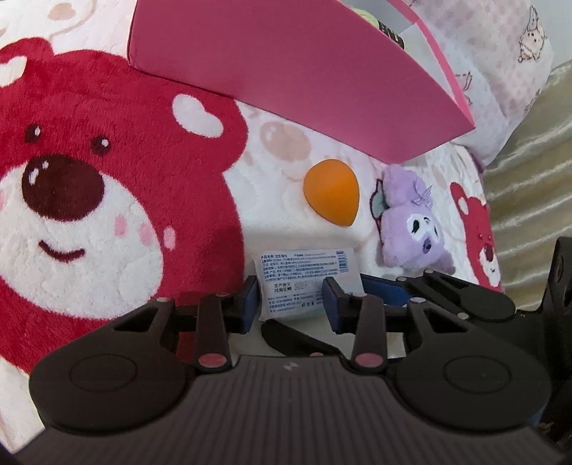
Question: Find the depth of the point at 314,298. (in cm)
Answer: Roughly 15.2 cm.

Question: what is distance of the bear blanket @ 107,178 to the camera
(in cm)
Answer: Roughly 12.2 cm.

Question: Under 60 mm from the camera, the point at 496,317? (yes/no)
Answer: No.

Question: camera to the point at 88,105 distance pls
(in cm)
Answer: Roughly 12.1 cm.

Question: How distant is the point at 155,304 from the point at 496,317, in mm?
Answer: Roughly 180 mm.

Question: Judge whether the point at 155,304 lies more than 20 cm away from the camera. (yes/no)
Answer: No.

